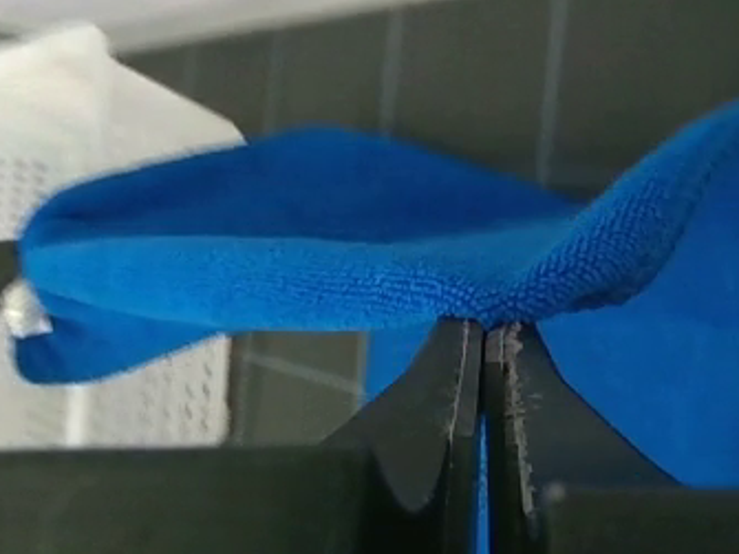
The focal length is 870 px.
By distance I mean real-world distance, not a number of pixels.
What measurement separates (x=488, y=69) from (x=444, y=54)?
30mm

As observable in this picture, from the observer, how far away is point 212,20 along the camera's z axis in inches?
21.92

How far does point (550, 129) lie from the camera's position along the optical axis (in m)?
0.342

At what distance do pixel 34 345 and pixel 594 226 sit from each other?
24.4 cm

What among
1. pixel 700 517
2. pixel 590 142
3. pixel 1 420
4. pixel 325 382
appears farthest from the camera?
pixel 1 420

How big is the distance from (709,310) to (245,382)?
30.6 cm

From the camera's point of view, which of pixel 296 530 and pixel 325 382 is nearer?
pixel 296 530

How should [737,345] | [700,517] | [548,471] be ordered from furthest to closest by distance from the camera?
[737,345], [548,471], [700,517]

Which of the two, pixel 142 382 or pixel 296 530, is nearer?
pixel 296 530

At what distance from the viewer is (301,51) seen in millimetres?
481

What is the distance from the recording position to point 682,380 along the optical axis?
0.915 feet

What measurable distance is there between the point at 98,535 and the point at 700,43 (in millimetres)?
298

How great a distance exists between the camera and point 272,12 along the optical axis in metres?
0.502

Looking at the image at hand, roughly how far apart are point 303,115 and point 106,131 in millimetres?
101

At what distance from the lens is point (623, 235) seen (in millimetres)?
140

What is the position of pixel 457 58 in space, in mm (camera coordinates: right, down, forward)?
(40, -99, 384)

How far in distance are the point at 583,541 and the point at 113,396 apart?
0.441 metres

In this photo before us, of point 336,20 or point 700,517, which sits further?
point 336,20

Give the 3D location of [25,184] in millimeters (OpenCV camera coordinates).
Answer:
(-267, -74, 721)

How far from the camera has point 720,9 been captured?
282mm

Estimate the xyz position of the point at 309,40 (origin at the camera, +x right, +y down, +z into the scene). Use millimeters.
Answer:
(-32, -129, 475)

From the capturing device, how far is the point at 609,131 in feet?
1.043

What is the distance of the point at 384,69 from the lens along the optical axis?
424 millimetres
